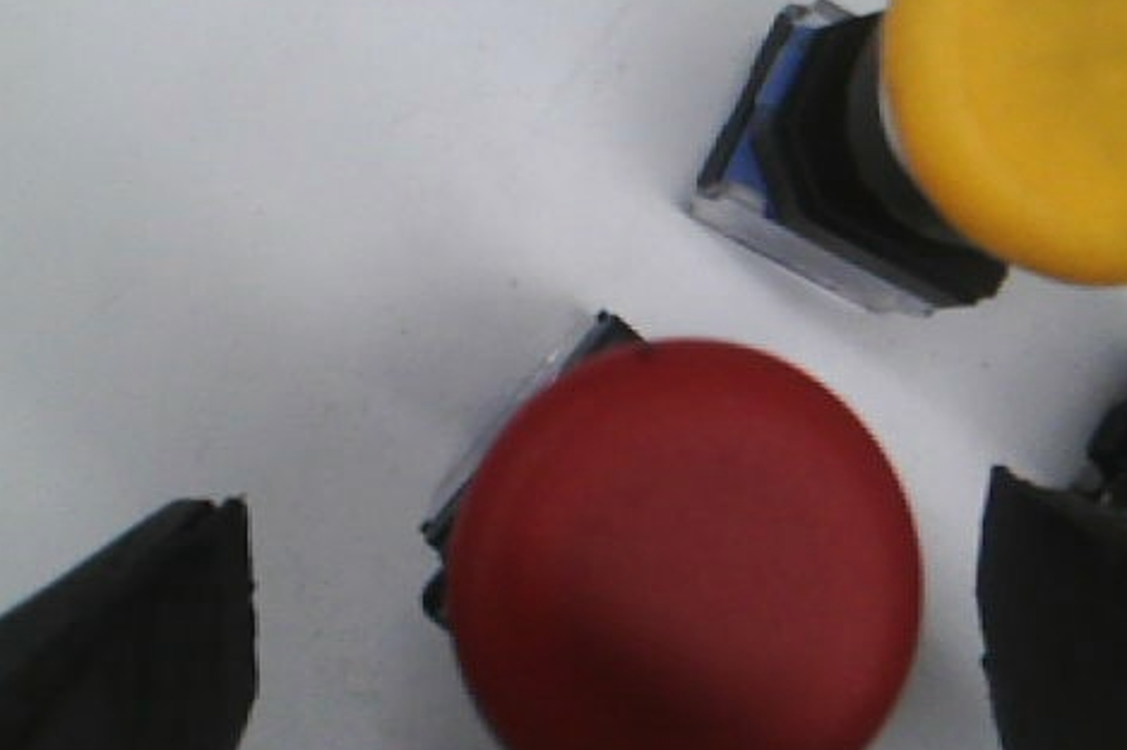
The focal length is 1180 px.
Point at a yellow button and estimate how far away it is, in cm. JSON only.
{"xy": [1096, 70], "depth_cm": 10.1}
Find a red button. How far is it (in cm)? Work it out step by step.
Location: (686, 575)
Edges: (450, 586), (919, 586)
Size in the image = 919 - 450 = 469 px
Physical size ≈ 3.8 cm
Distance from the camera = focal length × physical size / size in the image = 1180 × 3.8 / 469 = 9.6 cm
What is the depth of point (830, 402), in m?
0.098
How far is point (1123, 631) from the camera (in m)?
0.091
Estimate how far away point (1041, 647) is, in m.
0.103
